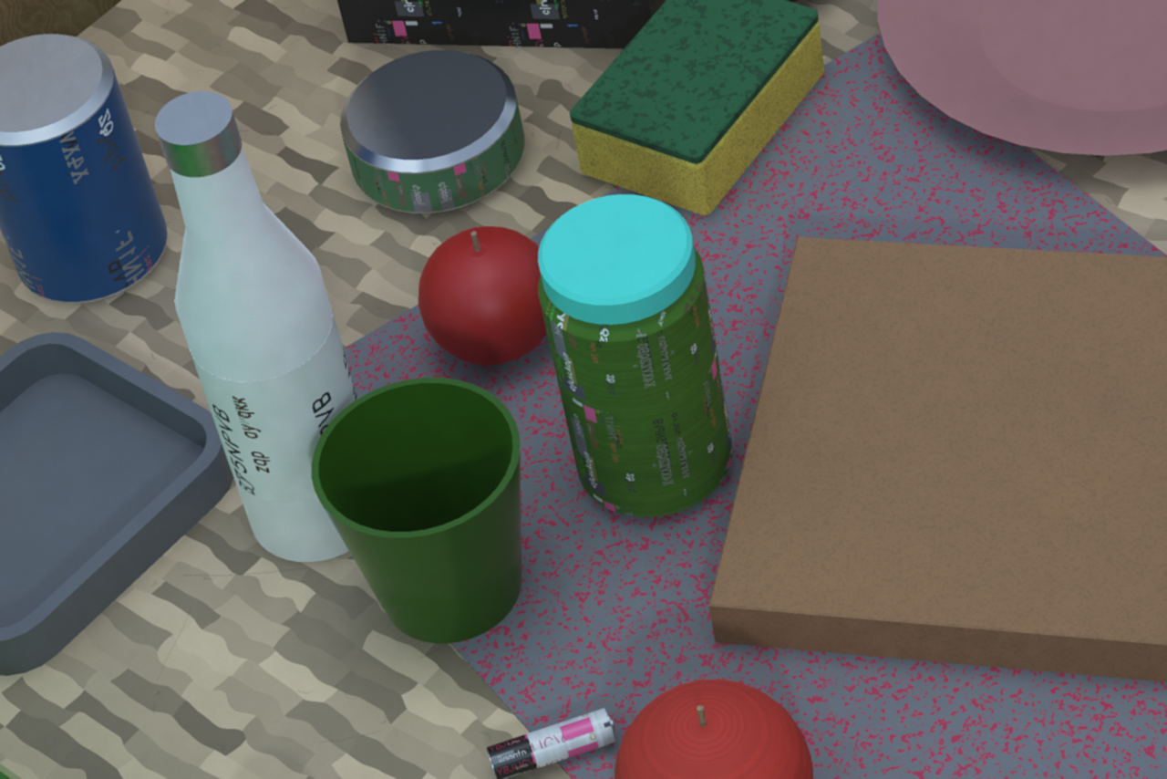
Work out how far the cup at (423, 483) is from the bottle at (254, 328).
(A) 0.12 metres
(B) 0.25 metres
A
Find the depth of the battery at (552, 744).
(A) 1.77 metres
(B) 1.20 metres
B
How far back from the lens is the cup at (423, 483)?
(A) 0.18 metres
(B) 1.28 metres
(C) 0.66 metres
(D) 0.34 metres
B
